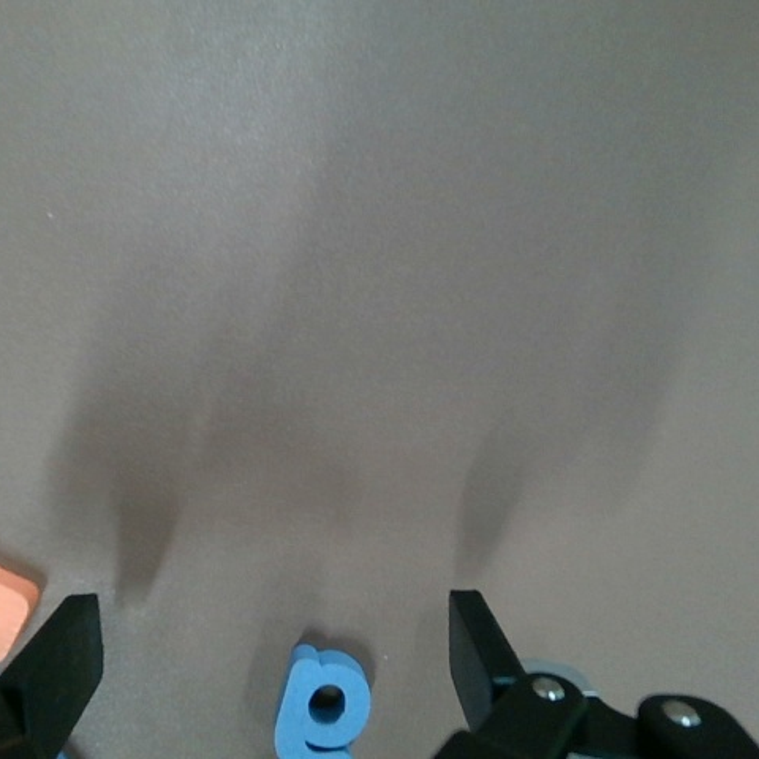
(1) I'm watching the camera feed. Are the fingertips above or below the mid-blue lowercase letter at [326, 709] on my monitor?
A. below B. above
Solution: B
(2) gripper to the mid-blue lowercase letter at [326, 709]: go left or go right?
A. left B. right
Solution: B
